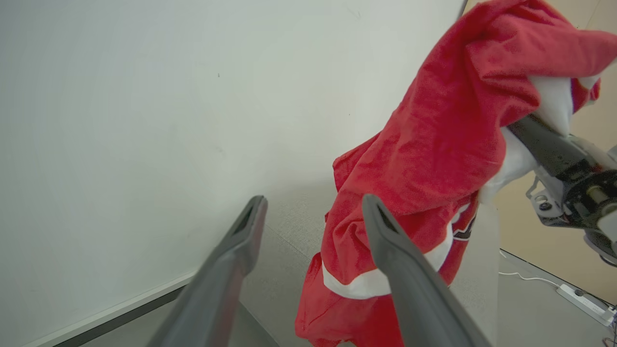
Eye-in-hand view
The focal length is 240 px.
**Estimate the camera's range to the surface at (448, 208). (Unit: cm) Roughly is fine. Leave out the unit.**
18

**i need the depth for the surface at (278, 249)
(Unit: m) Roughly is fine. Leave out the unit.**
0.51

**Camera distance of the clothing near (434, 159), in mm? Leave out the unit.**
165

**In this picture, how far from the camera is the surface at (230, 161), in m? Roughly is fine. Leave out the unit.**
0.60

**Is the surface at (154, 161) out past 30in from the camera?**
no

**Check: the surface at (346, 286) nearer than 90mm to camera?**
no

